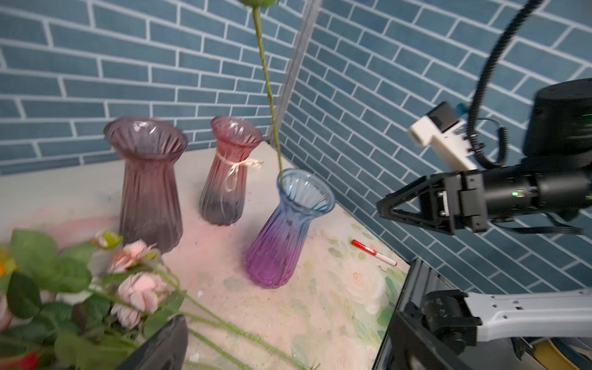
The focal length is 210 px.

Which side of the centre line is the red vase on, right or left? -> left
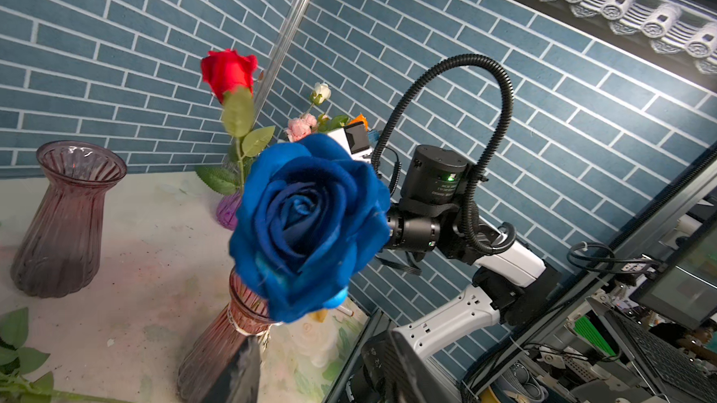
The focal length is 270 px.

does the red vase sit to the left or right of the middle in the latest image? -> left
